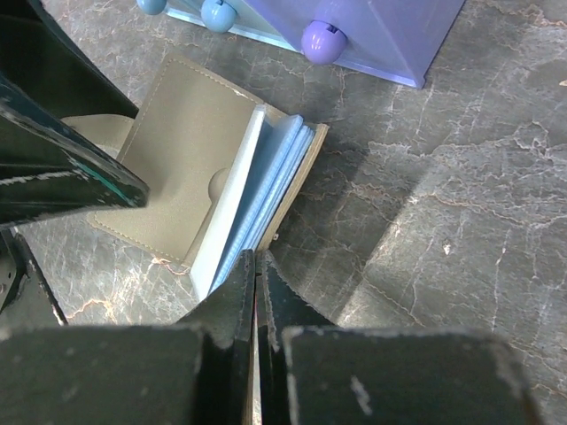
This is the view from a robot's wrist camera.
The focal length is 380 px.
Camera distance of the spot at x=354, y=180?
Around 0.190 m.
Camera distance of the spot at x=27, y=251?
Around 0.375 m.
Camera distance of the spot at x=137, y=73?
Around 0.310 m.
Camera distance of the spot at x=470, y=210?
Around 0.160 m.
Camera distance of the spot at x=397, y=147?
Around 0.181 m.
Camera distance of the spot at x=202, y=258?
Around 0.184 m.
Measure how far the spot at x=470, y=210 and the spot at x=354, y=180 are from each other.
Approximately 0.053 m.
